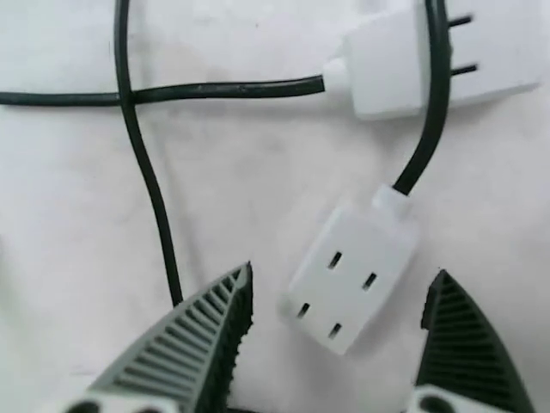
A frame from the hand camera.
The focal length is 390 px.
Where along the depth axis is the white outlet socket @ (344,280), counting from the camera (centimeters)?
Roughly 13.1 centimeters

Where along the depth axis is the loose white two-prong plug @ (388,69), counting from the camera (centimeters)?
Roughly 10.8 centimeters

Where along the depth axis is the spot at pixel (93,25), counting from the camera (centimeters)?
Roughly 12.1 centimeters

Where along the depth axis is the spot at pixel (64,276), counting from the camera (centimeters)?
Roughly 15.1 centimeters

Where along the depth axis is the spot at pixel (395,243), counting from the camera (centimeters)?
Roughly 12.6 centimeters

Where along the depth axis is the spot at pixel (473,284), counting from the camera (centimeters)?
Roughly 13.0 centimeters

